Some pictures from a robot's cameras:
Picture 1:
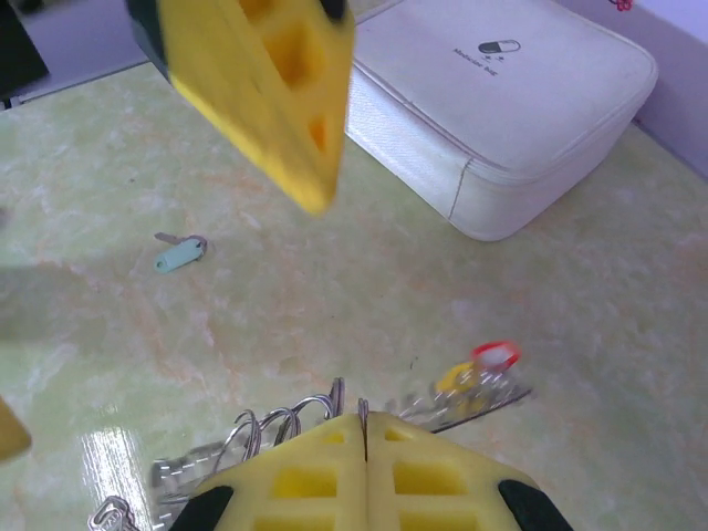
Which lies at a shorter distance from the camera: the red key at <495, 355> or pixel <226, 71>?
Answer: pixel <226, 71>
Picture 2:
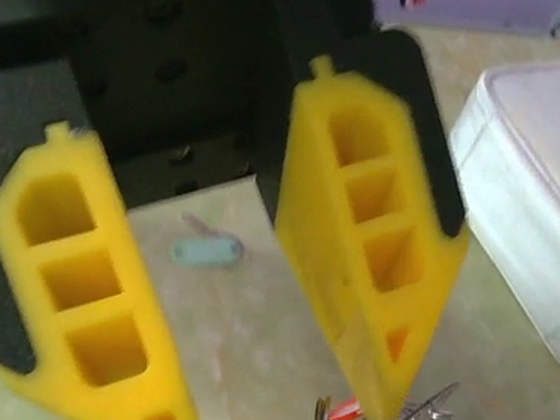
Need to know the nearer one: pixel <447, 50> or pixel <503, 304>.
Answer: pixel <503, 304>
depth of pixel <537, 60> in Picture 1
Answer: 39.8 centimetres
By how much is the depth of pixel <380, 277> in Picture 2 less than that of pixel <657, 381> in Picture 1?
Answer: 23.1 centimetres
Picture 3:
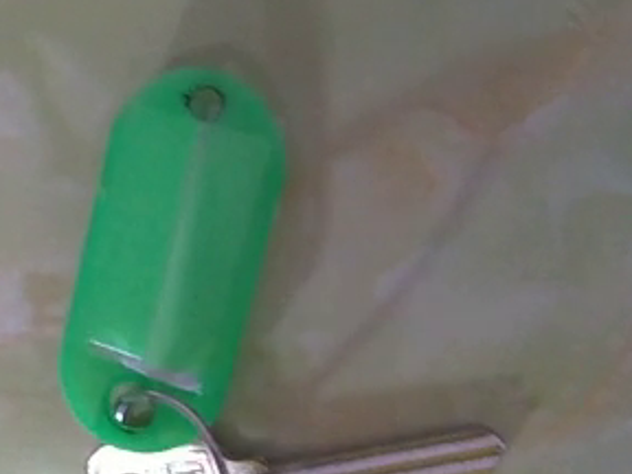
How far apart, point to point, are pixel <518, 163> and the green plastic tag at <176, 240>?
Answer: 4.0 centimetres
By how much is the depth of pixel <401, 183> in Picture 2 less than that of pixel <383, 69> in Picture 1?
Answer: 29.1 centimetres
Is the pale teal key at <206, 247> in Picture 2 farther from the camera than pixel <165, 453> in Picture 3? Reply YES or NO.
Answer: YES
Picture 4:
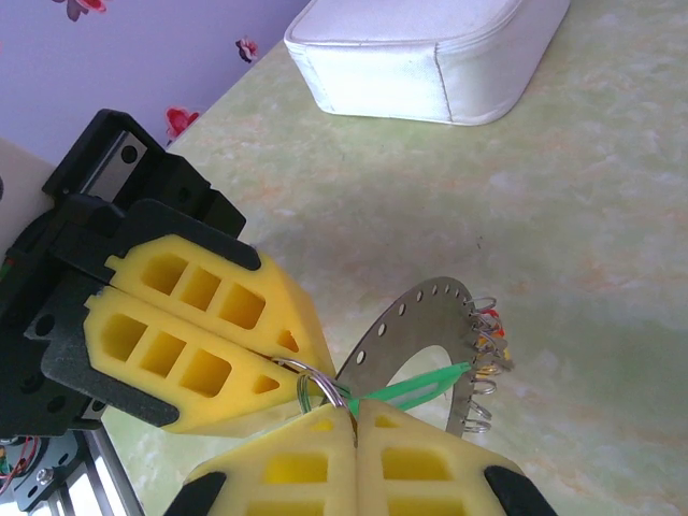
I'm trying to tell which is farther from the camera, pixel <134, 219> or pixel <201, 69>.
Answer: pixel <201, 69>
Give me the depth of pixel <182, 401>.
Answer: 10.2 centimetres
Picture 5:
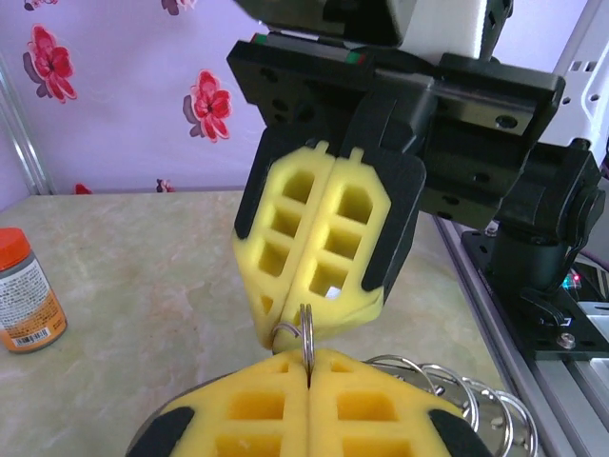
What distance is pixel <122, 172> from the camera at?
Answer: 72.4 centimetres
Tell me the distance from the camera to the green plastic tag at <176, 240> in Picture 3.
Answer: 10.2 centimetres
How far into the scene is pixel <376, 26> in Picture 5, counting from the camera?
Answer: 8.7 centimetres
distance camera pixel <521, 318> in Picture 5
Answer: 34.2 centimetres
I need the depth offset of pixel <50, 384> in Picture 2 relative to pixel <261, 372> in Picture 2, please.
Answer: -28.6 centimetres
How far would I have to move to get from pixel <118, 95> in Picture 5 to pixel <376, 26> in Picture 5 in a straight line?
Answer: 68.7 centimetres
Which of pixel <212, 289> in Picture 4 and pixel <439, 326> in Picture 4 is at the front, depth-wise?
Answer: pixel <212, 289> in Picture 4
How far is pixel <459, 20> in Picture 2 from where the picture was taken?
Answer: 79.3 centimetres
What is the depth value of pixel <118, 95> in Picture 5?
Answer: 65.2 centimetres
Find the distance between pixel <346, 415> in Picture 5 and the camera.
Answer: 7.0 centimetres
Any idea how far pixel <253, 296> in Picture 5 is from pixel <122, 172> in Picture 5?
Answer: 70.7 centimetres
